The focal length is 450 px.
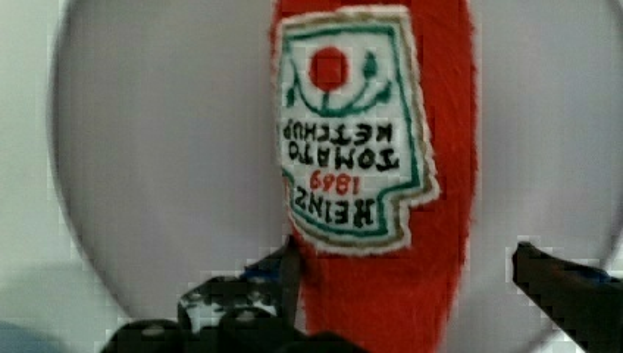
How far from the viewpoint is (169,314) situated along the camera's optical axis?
0.581 feet

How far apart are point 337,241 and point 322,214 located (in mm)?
10

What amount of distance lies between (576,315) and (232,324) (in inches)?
3.93

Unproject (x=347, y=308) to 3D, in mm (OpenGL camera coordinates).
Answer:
(10, -44, -147)

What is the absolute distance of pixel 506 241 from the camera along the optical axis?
189 millimetres

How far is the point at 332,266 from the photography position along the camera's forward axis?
0.14 m

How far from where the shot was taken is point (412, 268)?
144mm

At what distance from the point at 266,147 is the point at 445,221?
0.08 m

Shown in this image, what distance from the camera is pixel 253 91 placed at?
0.18 metres

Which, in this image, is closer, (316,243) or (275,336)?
(275,336)

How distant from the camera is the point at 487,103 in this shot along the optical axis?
7.19 inches

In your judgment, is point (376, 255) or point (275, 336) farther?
point (376, 255)

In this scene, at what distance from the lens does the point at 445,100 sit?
0.13 metres

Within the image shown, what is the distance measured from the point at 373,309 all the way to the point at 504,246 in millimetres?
74

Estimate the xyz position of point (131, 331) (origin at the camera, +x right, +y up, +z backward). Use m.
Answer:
(-0.039, -0.033, -0.096)

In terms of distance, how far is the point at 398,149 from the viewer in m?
0.13
